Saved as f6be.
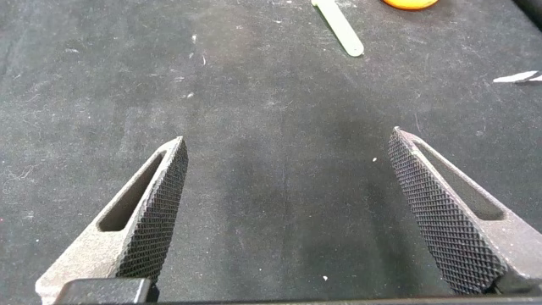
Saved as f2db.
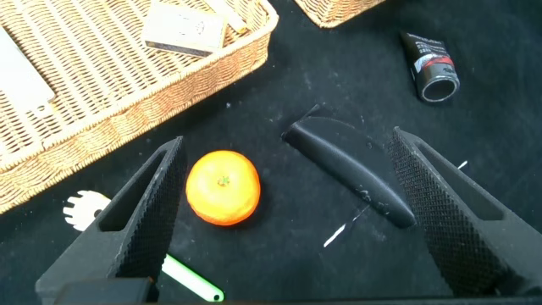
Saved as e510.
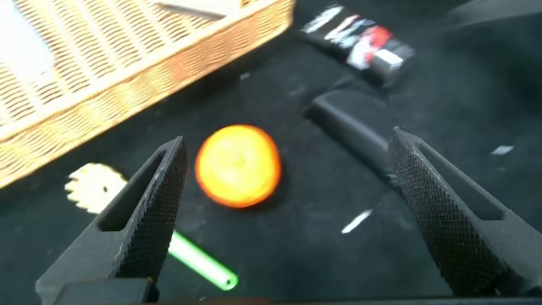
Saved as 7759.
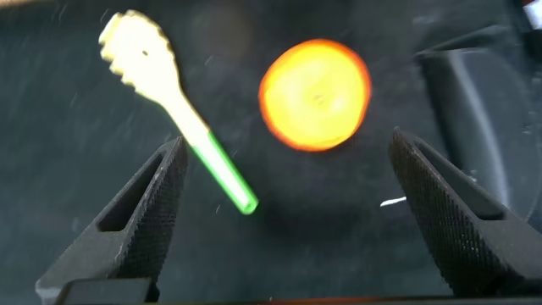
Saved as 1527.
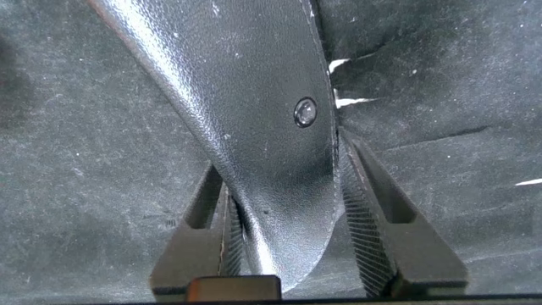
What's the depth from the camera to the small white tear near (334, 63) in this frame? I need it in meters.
0.111

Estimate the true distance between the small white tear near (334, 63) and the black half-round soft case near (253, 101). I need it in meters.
0.051

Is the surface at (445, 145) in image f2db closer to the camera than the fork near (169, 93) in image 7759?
Nope.

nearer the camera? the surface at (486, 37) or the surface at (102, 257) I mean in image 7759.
surface at (102, 257)

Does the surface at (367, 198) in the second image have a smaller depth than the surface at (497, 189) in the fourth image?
Nope.

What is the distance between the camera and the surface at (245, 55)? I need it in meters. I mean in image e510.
0.319

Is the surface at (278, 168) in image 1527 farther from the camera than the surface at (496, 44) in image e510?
Nope.

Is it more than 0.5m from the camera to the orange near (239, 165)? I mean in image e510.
Nope.

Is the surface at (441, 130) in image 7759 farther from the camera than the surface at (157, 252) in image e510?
Yep.

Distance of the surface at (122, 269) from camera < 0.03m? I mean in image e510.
Nope.

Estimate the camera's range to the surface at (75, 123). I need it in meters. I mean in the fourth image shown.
0.213

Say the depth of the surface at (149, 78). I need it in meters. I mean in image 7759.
0.206

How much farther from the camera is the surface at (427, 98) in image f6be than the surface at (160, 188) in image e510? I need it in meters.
0.134

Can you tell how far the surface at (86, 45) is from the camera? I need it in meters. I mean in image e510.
0.288

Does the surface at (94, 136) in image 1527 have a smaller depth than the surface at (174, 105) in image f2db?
Yep.

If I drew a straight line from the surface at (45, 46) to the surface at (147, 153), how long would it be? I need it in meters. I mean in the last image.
0.055

